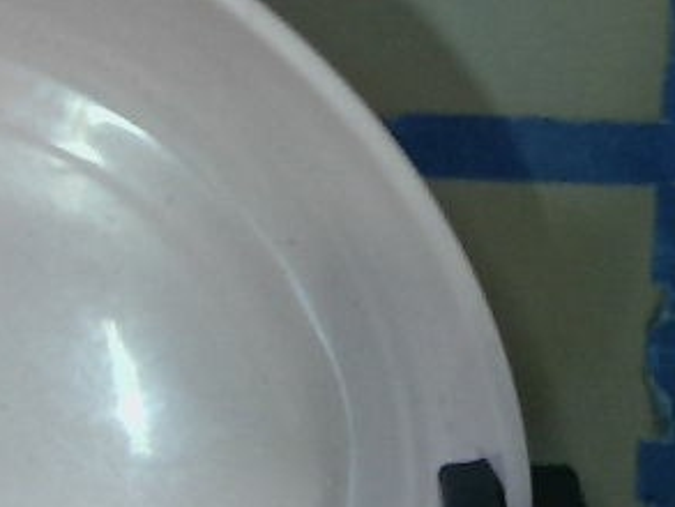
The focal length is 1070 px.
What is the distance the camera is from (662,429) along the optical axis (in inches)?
6.41

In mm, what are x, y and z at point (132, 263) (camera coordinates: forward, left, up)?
(164, 30, -1)

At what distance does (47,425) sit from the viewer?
175 millimetres

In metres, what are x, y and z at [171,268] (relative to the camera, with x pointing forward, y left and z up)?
(0.163, 0.025, -0.002)

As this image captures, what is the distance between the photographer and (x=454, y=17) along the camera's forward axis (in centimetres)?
14.3

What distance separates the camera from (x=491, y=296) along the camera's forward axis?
0.520 feet

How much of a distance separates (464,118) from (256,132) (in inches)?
1.14

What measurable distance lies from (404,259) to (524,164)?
0.022m

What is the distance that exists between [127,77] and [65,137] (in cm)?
1.5

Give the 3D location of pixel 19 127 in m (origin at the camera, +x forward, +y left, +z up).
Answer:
(0.157, 0.046, 0.018)

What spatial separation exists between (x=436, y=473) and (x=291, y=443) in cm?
2.4

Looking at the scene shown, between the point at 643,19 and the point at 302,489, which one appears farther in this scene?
the point at 302,489

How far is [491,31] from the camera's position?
143 millimetres

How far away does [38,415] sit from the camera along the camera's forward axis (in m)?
0.175

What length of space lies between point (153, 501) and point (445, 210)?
2.68 inches

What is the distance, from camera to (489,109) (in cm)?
14.7

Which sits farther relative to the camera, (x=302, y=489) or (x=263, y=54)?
(x=302, y=489)

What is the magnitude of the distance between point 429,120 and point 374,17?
17 millimetres

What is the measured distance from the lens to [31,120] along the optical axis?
15.7 centimetres

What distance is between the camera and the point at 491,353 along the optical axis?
15.0cm
